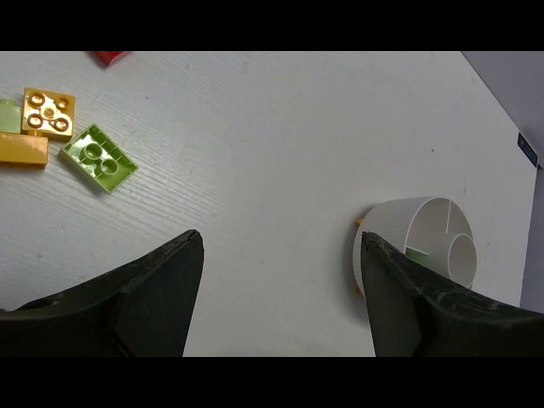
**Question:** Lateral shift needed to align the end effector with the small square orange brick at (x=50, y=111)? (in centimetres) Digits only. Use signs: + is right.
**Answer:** -17.4

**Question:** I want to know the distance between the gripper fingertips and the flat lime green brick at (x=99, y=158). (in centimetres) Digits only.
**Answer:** 20.9

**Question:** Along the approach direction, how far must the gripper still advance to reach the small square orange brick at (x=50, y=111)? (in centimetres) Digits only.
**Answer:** 13.6

